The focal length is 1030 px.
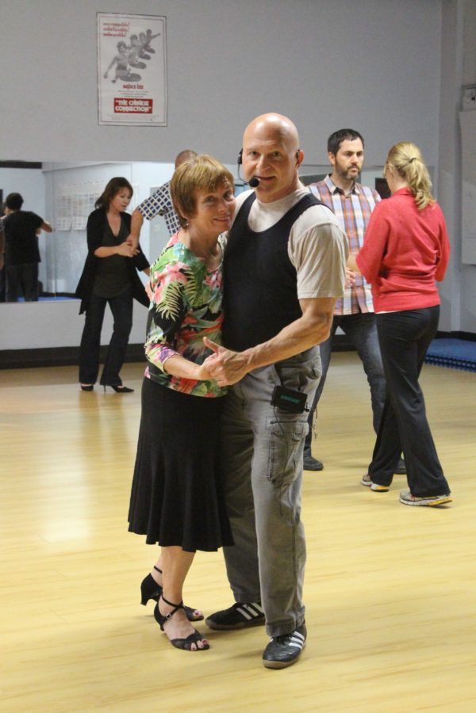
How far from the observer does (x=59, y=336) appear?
1006 centimetres

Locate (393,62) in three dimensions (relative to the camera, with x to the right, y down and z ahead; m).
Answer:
(1.67, -3.18, 11.11)

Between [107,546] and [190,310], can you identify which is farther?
[107,546]

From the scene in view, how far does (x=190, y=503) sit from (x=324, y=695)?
2.08 ft

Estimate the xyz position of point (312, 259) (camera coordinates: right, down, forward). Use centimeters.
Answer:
(20, -26, 272)

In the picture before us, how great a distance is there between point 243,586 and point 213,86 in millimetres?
7859

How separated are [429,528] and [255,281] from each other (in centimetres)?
191

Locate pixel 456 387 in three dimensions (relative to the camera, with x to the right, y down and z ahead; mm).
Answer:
(1784, 249, 8406)

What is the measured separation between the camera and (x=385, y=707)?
2633 mm

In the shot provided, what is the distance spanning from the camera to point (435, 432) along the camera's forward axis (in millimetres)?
6438

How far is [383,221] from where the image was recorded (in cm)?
463

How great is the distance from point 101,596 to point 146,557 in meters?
0.46

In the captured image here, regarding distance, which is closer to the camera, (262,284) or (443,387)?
(262,284)

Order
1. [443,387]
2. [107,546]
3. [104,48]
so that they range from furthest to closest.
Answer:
[104,48] → [443,387] → [107,546]

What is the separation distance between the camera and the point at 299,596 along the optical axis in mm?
2961

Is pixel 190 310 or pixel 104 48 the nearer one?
pixel 190 310

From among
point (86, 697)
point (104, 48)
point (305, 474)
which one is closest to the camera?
point (86, 697)

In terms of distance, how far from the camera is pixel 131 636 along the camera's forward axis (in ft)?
10.3

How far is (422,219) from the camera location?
4.66m

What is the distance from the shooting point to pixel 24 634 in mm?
3164

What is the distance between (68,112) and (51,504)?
19.3 feet

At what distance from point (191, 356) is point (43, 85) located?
7371 millimetres

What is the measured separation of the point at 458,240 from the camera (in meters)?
11.4
